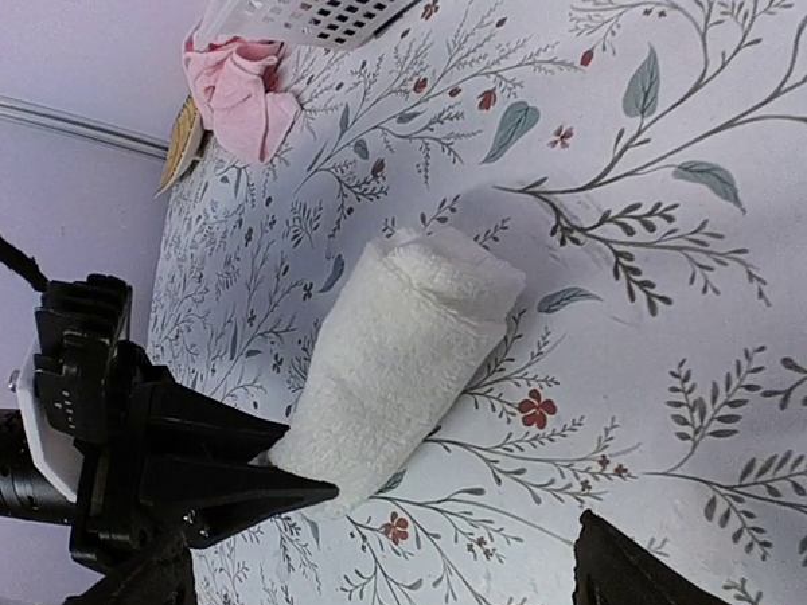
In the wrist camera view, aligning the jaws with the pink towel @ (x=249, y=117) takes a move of 12 centimetres to the left and 9 centimetres up.
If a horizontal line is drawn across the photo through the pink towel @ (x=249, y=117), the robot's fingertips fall below it.
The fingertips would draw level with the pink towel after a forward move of 38 centimetres.
